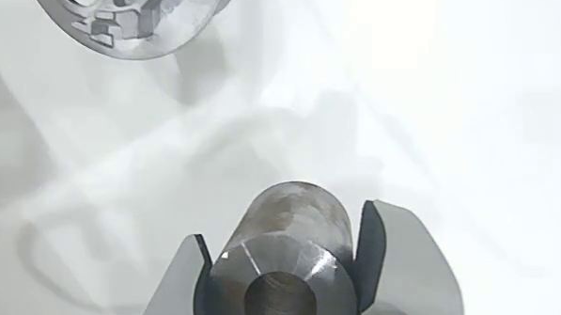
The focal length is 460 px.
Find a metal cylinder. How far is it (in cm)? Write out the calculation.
Location: (285, 303)
Edges: (212, 278), (350, 272)
Size in the image = sqrt((350 - 212)^2 + (278 - 272)^2) = 138 px
True size: about 3.2 cm
Distance = focal length * true size / size in the image = 460 * 3.2 / 138 = 10.7 cm
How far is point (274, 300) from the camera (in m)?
0.11
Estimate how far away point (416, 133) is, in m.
0.18
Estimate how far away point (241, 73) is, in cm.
17.8
